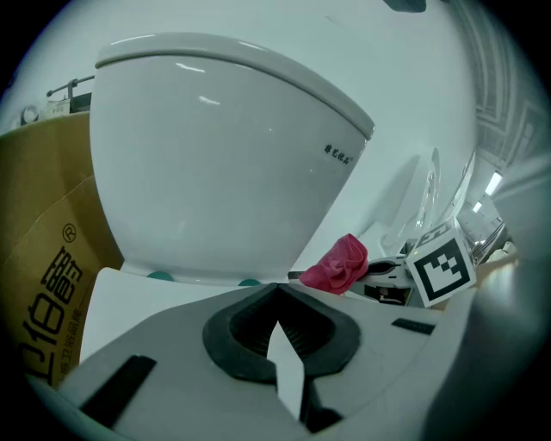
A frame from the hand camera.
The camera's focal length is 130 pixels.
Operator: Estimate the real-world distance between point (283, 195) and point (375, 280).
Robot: 16.8 cm.
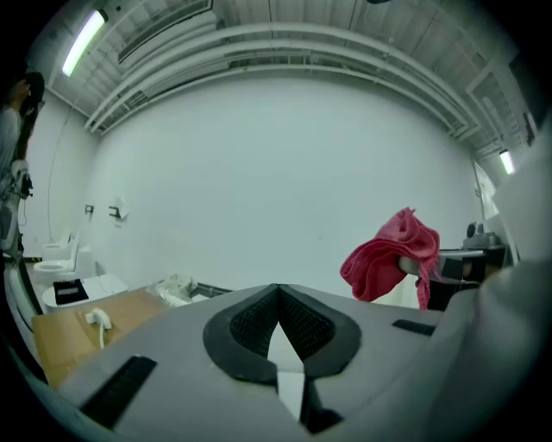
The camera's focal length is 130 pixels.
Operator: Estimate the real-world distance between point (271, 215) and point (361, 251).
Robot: 55.9 cm.
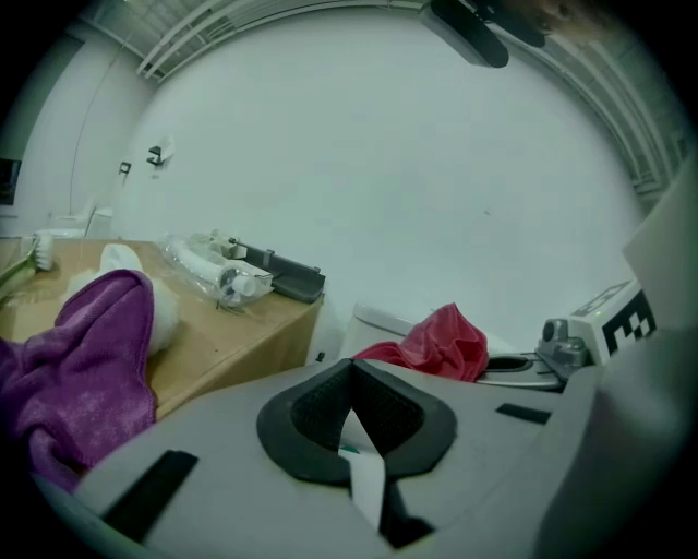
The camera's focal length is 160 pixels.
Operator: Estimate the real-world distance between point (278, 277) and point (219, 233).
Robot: 28.7 cm.
